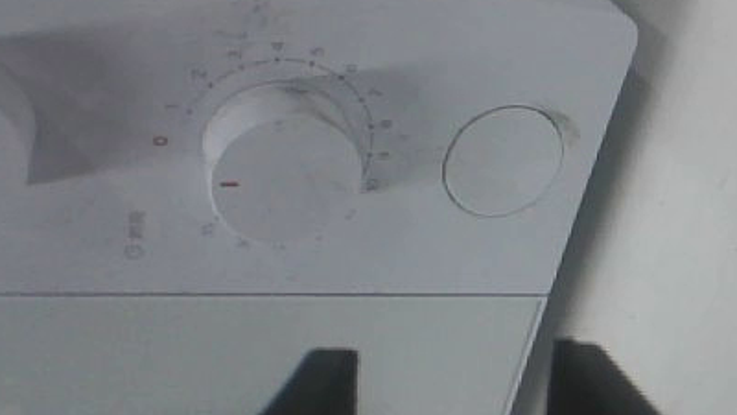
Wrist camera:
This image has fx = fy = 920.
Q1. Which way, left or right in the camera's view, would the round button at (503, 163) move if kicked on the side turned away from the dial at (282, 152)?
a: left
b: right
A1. a

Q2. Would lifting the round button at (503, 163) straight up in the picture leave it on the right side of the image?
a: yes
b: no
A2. a

